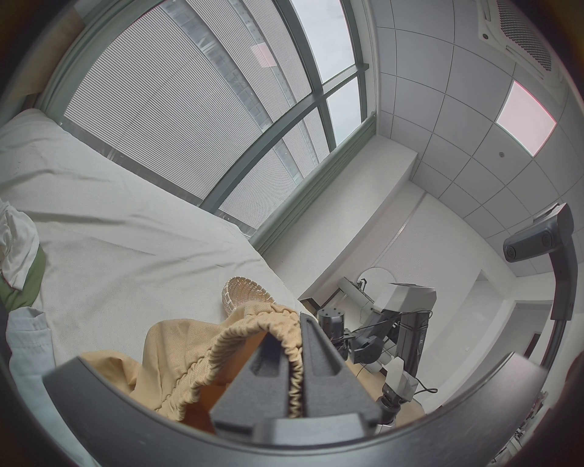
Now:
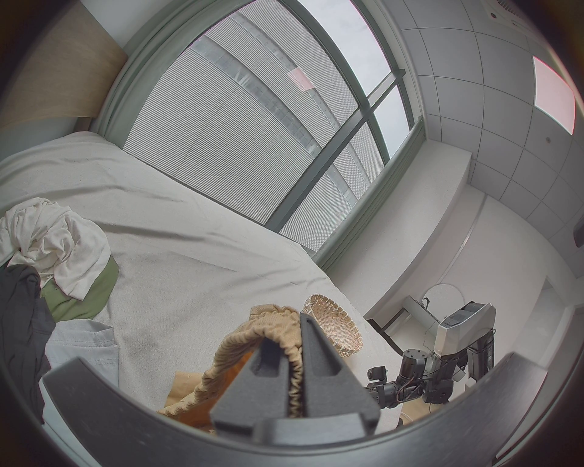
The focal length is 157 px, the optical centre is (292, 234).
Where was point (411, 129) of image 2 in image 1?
[362, 121]
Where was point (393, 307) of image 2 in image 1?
[330, 287]
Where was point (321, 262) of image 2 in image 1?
[259, 243]
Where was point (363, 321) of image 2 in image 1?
[294, 301]
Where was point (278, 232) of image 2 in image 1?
[217, 208]
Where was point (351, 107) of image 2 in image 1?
[305, 90]
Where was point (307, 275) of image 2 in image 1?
[238, 257]
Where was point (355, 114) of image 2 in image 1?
[307, 98]
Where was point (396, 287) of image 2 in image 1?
[332, 268]
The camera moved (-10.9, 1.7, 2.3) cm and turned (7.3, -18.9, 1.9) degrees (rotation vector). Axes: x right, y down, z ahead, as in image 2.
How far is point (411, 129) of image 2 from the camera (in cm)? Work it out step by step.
Same point in image 1: (362, 121)
Lens distortion: too large to triangulate
Depth by eye ≈ 170.5 cm
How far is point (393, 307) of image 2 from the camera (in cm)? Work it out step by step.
Same point in image 1: (330, 287)
Lens distortion: too large to triangulate
Depth by eye ≈ 199.4 cm
